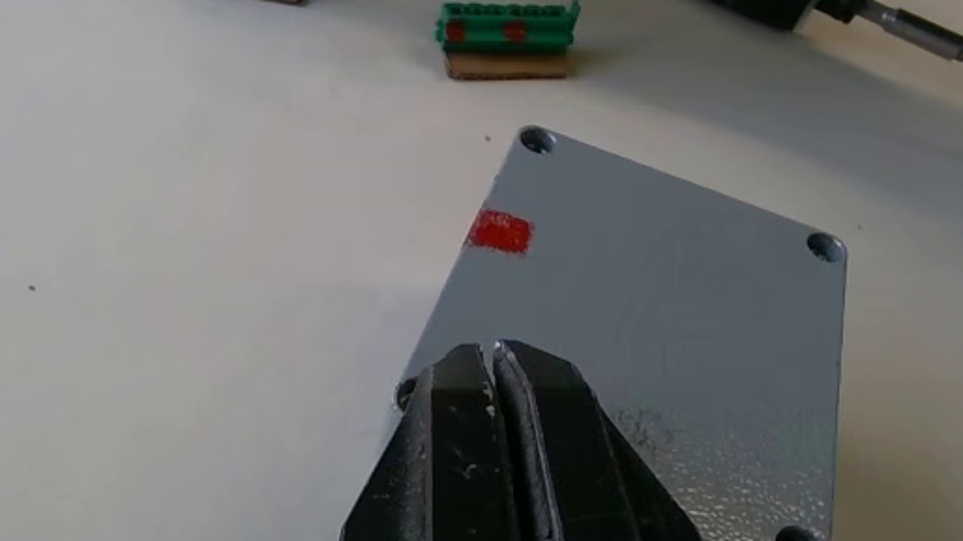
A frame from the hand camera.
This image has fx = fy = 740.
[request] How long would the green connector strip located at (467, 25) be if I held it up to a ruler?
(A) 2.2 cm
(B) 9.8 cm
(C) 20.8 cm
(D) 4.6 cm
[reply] (D) 4.6 cm
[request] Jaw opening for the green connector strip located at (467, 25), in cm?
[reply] 1.5 cm
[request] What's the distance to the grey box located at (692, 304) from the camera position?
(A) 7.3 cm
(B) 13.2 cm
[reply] (B) 13.2 cm
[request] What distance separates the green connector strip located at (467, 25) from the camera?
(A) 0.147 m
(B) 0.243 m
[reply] (B) 0.243 m
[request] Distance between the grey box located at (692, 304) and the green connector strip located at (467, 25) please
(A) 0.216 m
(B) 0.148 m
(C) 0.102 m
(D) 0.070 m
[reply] (B) 0.148 m
